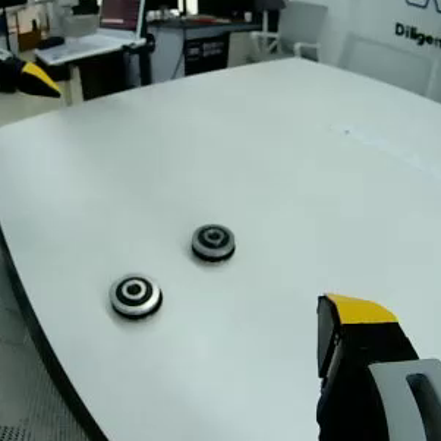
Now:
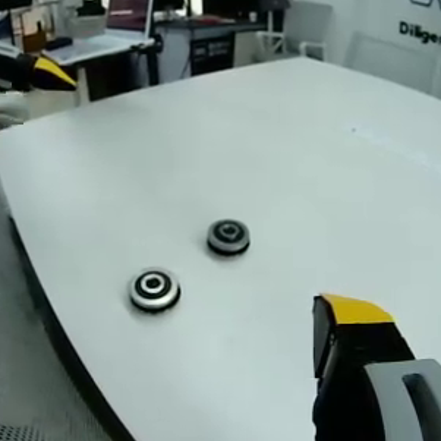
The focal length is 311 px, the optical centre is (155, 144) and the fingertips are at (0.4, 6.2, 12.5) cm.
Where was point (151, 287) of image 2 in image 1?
[132, 294]
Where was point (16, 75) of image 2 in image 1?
[4, 77]
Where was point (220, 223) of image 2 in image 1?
[205, 228]
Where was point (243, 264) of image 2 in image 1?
[228, 270]
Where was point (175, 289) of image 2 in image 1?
[156, 295]
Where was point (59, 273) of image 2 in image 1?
[44, 275]
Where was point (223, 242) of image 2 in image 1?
[207, 248]
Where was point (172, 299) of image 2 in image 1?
[154, 306]
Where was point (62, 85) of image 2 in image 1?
[46, 90]
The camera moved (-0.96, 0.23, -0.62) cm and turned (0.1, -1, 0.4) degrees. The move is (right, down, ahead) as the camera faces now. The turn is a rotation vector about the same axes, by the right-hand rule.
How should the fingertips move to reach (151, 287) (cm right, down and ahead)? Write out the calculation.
In image 1: (132, 294)
Lens distortion: too large to triangulate
Depth: about 23.8 cm
Right of the camera: about -0.4 cm
Down from the camera: about 11.9 cm
Offset = (right, down, depth) - fingertips = (-0.4, 11.9, 23.8) - (0.4, 6.2, 12.5) = (-0.8, 5.7, 11.3) cm
Between the fingers? no
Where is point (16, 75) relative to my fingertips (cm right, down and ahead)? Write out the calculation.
In image 1: (4, 77)
Lens distortion: too large to triangulate
Depth: about 25.9 cm
Right of the camera: about -12.7 cm
Down from the camera: about -6.3 cm
Offset = (right, down, depth) - fingertips = (-12.7, -6.3, 25.9) - (0.4, 6.2, 12.5) = (-13.1, -12.5, 13.4) cm
Between the fingers? no
